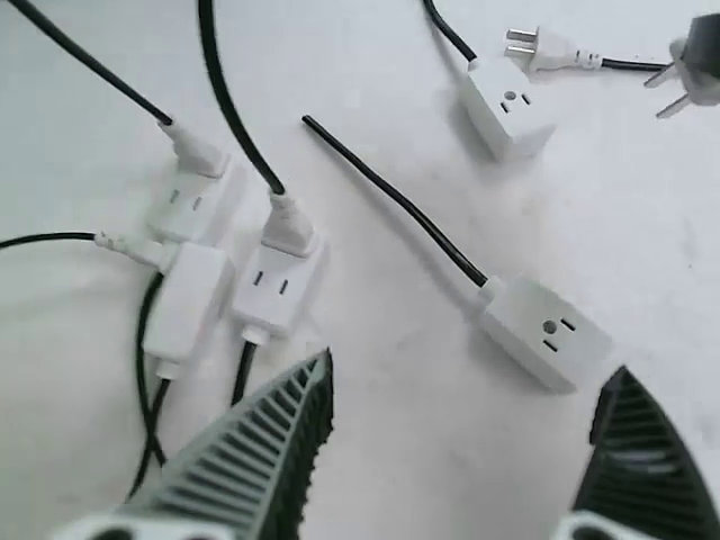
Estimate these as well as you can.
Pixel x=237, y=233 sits twenty-two centimetres from the camera.
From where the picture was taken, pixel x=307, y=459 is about ten centimetres away.
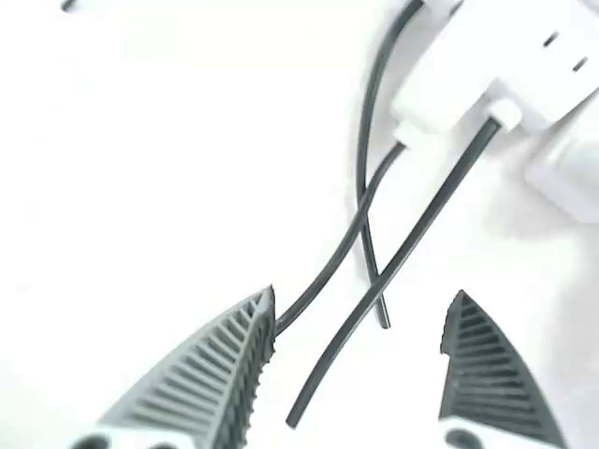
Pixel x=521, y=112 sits twelve centimetres from the camera.
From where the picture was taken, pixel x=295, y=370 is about fifteen centimetres away.
